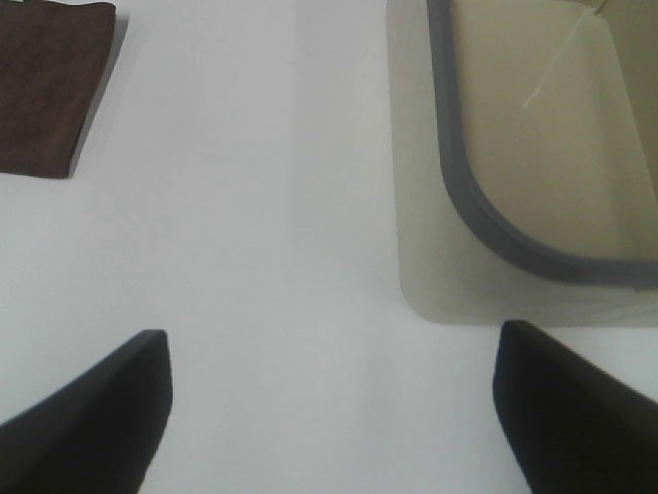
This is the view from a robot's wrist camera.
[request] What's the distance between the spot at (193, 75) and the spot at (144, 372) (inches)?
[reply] 15.7 inches
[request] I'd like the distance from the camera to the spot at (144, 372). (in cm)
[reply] 10.3 centimeters
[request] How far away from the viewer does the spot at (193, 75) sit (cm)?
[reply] 45.7 centimeters
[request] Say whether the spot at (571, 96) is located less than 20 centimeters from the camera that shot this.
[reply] no
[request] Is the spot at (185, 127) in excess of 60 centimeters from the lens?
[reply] no
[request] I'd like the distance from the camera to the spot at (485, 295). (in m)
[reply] 0.262 meters
